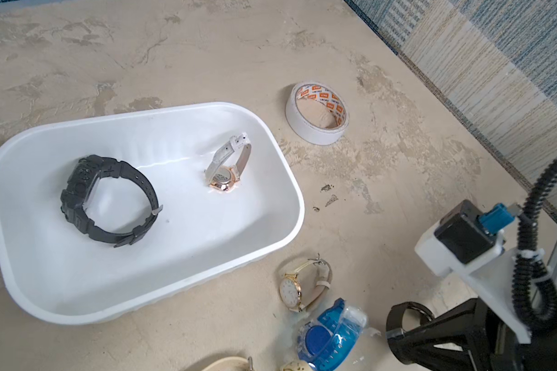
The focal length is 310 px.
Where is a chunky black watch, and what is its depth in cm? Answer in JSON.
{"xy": [94, 166], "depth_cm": 26.9}
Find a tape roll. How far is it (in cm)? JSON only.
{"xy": [308, 90], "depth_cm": 44.5}
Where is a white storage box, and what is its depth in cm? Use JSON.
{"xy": [76, 281], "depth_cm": 27.0}
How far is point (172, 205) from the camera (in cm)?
32.4
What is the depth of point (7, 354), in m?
0.237
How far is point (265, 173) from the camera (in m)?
0.348
